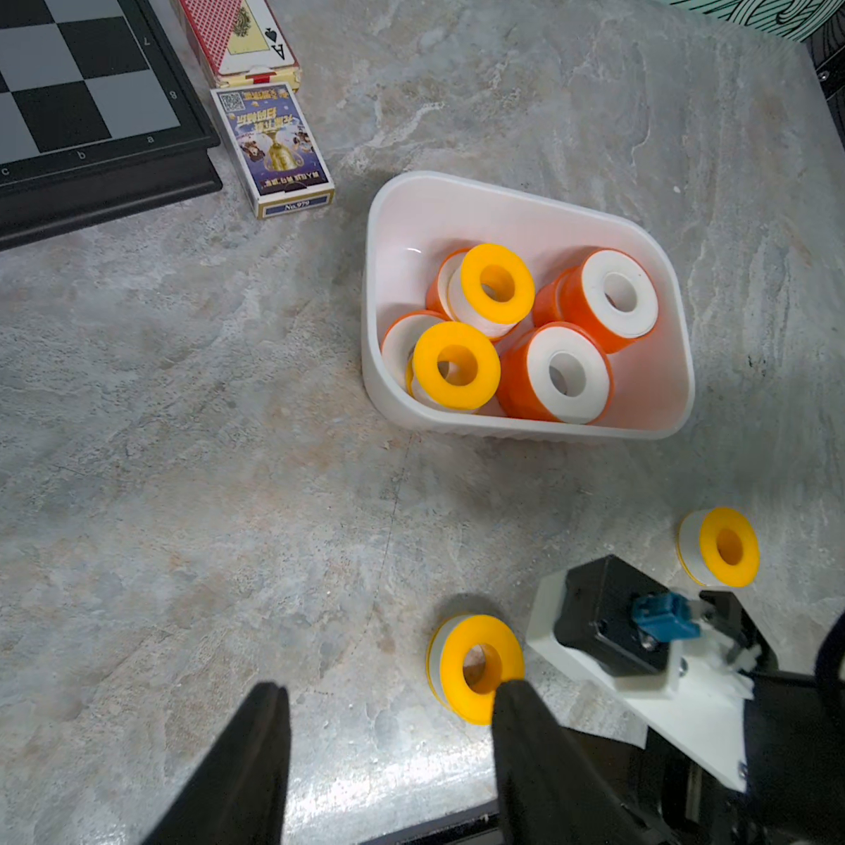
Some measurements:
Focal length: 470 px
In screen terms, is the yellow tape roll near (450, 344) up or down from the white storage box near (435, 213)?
down

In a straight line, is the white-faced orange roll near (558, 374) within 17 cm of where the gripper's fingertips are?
no

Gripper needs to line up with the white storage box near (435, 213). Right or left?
right

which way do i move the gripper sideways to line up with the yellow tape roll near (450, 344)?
right

